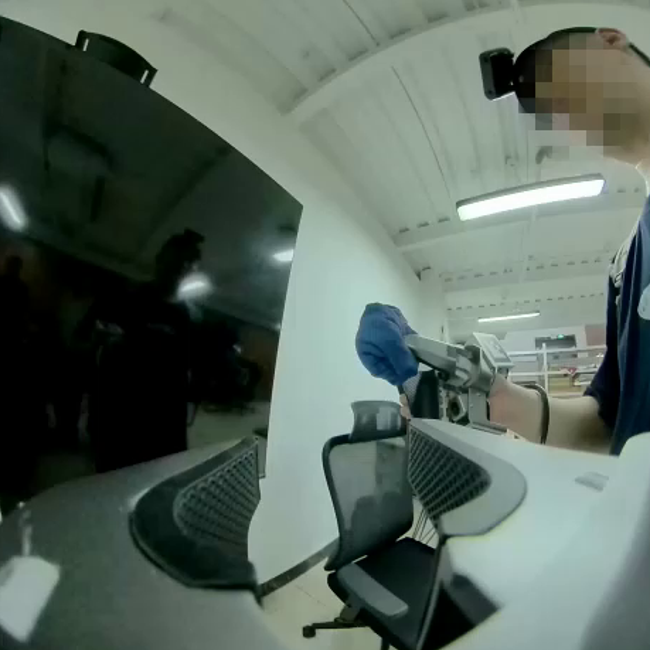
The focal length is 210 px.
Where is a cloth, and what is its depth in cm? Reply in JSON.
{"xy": [384, 341], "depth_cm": 26.6}
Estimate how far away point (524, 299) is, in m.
3.313
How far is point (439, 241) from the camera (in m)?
2.078
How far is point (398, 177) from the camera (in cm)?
161.1
